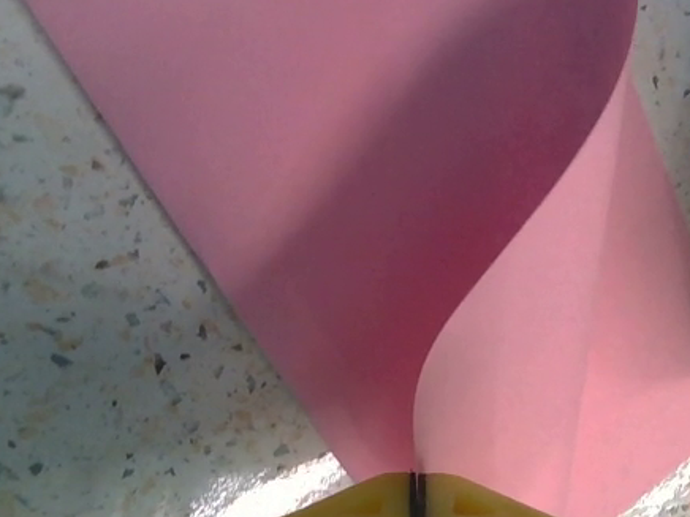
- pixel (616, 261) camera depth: 131 millimeters.
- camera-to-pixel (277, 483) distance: 118 millimeters.
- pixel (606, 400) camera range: 135 millimeters.
